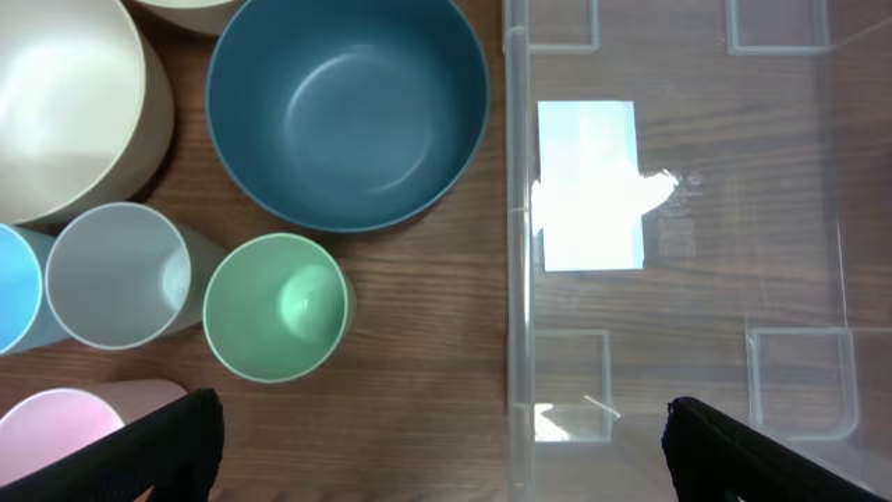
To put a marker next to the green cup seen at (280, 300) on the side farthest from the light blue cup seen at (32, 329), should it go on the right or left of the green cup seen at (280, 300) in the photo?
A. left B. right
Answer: B
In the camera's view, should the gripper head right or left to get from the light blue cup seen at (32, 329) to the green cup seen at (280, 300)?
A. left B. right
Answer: B
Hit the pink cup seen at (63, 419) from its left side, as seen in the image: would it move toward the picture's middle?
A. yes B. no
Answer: A
